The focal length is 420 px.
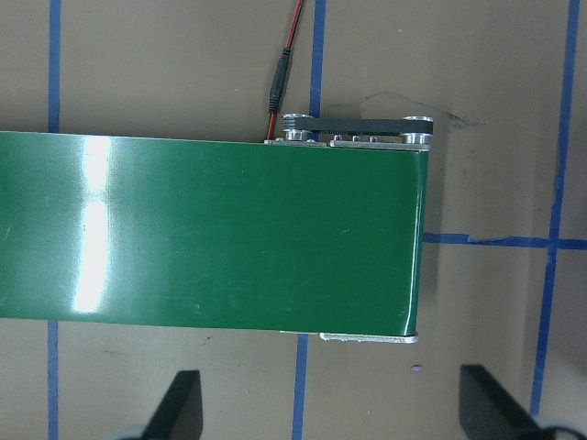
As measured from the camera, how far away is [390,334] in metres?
0.351

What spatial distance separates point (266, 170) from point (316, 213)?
53 mm

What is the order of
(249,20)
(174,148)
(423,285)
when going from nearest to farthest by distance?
(174,148)
(249,20)
(423,285)

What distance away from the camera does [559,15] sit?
395 millimetres

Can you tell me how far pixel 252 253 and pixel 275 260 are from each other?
2.0 cm

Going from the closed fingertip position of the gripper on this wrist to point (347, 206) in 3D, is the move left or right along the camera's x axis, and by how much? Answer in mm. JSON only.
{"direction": "right", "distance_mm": 28}

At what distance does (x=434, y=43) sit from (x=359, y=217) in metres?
0.187

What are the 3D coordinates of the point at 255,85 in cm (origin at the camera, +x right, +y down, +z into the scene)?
(-4.1, -12.3, 39.6)

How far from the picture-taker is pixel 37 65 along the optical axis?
39.1cm

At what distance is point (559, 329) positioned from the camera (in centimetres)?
42.3

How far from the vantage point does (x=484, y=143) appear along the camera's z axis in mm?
404

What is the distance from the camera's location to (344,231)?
1.131 ft

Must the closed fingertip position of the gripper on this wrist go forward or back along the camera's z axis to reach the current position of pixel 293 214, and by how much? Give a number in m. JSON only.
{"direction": "forward", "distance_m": 0.183}

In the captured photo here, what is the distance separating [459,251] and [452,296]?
4.5cm

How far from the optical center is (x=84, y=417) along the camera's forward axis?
422 millimetres

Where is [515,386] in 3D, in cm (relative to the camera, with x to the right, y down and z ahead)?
(22.0, 17.1, 42.7)

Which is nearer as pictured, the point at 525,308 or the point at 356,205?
the point at 356,205

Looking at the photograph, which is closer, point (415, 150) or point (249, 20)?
point (415, 150)

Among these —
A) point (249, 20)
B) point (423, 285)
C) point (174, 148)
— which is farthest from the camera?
point (423, 285)

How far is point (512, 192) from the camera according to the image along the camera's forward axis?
40.9 cm

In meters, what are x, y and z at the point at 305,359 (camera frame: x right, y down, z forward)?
(0.007, 0.142, 0.421)

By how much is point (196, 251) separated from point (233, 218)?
4.0cm

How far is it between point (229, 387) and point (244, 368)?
24 mm

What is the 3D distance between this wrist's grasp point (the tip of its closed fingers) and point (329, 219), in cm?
19.4

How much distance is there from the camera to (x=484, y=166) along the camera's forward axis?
406 millimetres

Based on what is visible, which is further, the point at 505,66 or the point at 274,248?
the point at 505,66

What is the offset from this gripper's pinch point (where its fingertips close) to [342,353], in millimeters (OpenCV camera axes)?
(32, 75, 262)
